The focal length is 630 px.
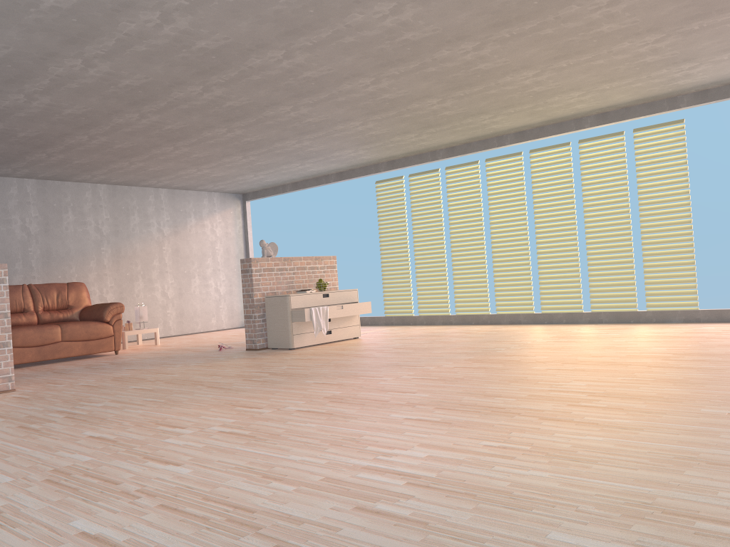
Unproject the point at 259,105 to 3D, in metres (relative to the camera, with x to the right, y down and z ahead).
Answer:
(-1.02, -1.63, 6.10)

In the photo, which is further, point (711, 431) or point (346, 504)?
point (711, 431)

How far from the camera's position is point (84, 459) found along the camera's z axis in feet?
9.23

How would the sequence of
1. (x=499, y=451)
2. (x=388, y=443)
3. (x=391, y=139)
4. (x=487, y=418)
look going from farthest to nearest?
1. (x=391, y=139)
2. (x=487, y=418)
3. (x=388, y=443)
4. (x=499, y=451)

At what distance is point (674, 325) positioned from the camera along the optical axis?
6.75m

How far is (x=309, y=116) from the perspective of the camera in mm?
6640

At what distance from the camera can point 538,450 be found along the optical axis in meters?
2.46

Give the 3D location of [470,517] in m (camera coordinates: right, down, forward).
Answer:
(0.31, 0.71, 1.84)

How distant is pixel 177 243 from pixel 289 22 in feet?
23.1

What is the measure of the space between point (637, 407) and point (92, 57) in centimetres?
427

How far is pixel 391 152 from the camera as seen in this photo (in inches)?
347

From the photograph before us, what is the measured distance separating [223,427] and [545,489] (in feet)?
5.94

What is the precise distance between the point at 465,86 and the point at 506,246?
9.44ft

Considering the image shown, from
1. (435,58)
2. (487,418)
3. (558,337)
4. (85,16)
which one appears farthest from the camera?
(558,337)

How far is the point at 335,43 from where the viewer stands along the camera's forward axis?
4669 mm

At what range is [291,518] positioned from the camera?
1930 millimetres

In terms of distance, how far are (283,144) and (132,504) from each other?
6217 mm

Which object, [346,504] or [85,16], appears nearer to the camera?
[346,504]

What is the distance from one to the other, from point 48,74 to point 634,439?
4778mm

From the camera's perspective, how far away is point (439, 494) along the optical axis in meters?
2.04

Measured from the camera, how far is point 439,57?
5116mm

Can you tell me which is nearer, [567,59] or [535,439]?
[535,439]

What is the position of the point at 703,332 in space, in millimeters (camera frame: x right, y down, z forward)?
(3151, 553, 5877)
